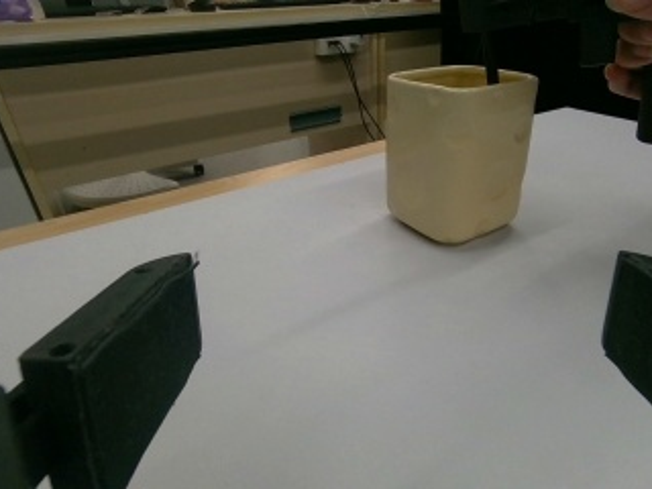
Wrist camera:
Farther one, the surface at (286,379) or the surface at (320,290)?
The surface at (320,290)
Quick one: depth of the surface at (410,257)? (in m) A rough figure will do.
0.30 m
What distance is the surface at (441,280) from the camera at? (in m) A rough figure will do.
0.28 m
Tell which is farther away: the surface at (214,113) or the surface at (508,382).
The surface at (214,113)
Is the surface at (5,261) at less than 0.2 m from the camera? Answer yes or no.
No
